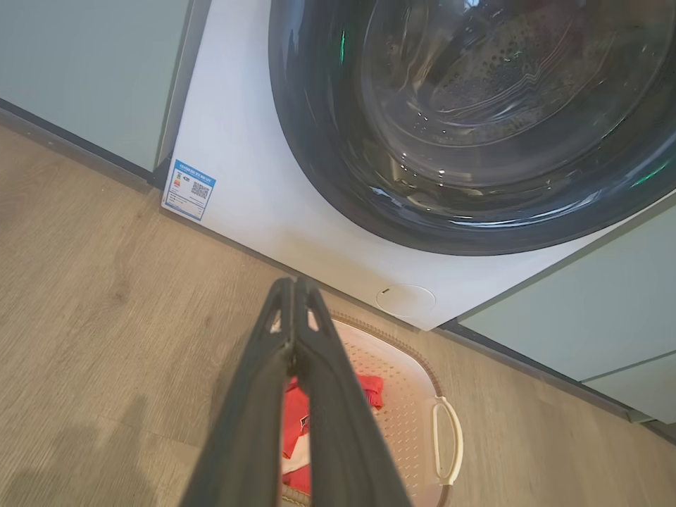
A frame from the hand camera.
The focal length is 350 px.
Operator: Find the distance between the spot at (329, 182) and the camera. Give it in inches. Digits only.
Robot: 18.2
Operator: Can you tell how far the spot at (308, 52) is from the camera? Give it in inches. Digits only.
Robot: 14.1
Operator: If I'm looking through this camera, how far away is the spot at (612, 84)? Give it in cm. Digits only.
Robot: 38.2
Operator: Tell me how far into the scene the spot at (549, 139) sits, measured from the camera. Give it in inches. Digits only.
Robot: 17.3
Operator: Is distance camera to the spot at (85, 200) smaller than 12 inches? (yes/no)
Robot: no
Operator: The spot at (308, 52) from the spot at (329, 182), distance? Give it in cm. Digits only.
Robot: 16.0
